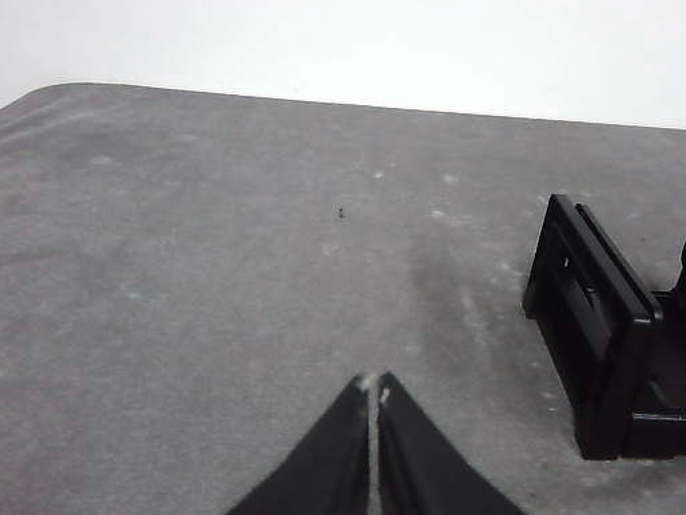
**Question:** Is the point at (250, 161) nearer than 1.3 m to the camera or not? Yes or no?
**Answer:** Yes

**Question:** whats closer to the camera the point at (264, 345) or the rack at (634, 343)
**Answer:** The rack at (634, 343)

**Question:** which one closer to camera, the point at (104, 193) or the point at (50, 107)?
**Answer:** The point at (104, 193)

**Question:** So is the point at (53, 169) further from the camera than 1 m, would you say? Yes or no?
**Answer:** No

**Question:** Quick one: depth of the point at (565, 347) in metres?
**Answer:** 0.318 m

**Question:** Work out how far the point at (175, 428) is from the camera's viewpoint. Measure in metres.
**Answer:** 0.282 m

